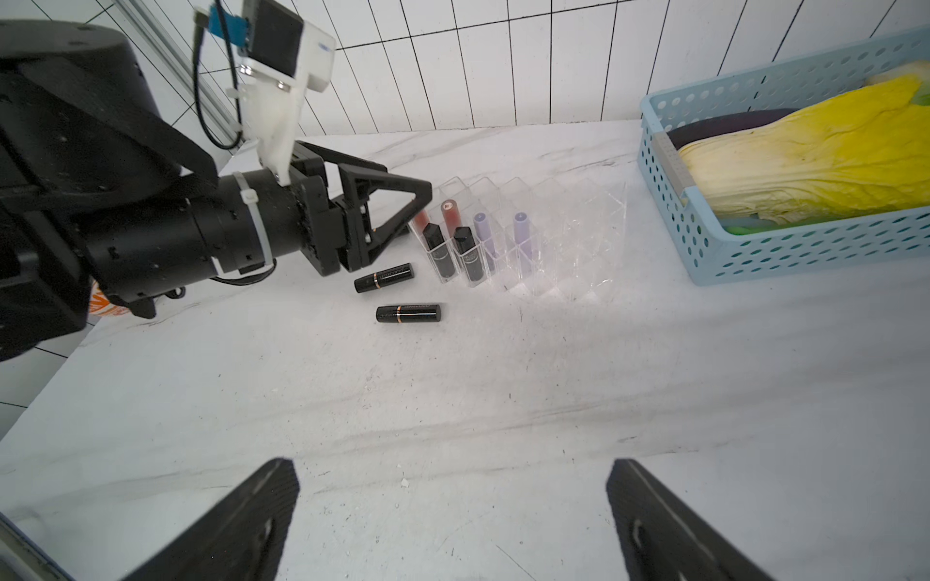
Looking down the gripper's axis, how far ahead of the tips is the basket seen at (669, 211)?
The along-axis distance from the fingertips to the basket seen at (669, 211) works out to 29.9cm.
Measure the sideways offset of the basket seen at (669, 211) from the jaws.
The lateral offset of the basket seen at (669, 211) from the gripper fingertips is 23.9cm to the right.
